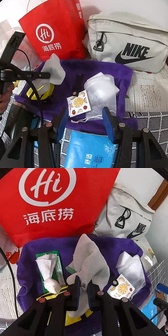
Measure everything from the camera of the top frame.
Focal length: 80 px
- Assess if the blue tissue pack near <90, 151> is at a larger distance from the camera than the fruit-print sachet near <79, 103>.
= No.
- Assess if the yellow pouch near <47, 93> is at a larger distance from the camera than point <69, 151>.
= Yes.
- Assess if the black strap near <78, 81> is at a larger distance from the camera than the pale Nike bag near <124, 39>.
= Yes.
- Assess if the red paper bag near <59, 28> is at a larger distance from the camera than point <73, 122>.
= Yes.
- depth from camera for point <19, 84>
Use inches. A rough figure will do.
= 14
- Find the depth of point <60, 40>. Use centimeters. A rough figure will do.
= 26
